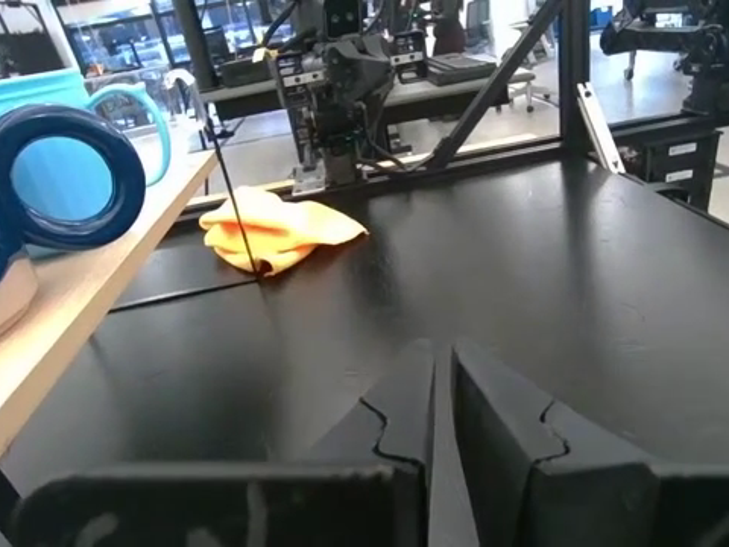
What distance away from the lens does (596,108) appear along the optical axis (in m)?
0.694

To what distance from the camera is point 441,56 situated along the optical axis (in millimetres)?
1404

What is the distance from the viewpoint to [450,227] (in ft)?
1.902

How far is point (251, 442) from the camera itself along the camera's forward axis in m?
0.333

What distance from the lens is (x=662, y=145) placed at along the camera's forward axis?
759 millimetres

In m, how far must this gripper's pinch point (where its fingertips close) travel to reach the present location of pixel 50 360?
0.158

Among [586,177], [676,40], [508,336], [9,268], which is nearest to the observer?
[9,268]

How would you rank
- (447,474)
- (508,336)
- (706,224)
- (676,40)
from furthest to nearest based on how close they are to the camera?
(676,40), (706,224), (508,336), (447,474)

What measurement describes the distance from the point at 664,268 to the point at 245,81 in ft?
3.398

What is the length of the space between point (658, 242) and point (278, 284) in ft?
1.266

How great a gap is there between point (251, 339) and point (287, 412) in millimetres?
113

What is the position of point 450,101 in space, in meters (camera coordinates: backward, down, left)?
(-1.150, -0.406, -0.203)

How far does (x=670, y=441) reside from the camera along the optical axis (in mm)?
264

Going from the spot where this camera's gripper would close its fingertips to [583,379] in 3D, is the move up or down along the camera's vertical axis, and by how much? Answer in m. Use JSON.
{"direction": "down", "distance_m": 0.051}

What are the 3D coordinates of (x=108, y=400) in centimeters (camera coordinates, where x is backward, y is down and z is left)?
(-40.7, 10.3, 20.6)

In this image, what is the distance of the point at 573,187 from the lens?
61.8cm

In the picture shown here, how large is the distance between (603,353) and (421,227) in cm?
29.7

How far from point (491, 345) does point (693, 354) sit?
13.8 cm

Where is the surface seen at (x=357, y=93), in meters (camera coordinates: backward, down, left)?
(-0.538, -0.196, 0.007)

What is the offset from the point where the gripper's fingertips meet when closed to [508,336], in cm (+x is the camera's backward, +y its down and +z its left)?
(-27.1, 3.0, -9.6)

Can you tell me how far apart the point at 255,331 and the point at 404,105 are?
854mm

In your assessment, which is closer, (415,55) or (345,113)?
(415,55)

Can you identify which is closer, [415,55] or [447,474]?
[447,474]

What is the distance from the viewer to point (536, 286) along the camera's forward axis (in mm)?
433

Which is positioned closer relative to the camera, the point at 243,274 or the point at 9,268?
the point at 9,268

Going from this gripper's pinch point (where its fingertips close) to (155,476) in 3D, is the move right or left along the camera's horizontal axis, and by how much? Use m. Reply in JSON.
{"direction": "left", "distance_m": 0.032}

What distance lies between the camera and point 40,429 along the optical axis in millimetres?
390
